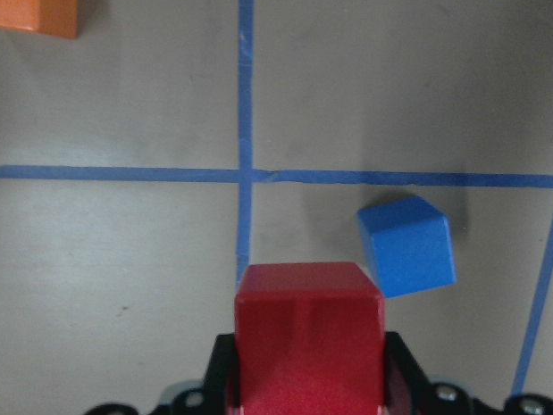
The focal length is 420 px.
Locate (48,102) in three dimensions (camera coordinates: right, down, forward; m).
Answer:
(-0.157, -0.073, 0.285)

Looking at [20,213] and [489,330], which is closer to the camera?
[20,213]

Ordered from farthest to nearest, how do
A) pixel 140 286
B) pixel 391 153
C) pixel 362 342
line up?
pixel 140 286
pixel 391 153
pixel 362 342

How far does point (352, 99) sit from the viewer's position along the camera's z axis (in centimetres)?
28.7

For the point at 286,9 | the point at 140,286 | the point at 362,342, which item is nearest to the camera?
the point at 362,342

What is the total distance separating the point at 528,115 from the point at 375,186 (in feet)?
0.383

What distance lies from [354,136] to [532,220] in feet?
0.503

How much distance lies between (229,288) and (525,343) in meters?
0.250

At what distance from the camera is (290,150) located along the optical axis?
297 mm

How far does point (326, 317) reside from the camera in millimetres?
141

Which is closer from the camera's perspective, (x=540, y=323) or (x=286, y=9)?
(x=286, y=9)

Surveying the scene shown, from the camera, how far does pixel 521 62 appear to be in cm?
28.2

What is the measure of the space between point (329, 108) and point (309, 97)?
0.016 metres

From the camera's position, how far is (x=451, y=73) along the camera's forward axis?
0.284 meters

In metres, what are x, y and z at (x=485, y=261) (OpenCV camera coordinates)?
(0.163, 0.042, 0.323)

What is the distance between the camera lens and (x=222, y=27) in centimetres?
27.4

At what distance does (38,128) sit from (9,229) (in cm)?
8.3

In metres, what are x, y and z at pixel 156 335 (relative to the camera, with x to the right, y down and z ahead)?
(-0.097, 0.104, 0.337)

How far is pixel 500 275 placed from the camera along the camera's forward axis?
32.7cm

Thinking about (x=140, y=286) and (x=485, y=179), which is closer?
(x=485, y=179)

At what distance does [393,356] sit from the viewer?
0.135m

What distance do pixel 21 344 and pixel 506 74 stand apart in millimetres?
421

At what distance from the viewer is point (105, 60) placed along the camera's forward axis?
10.96 inches
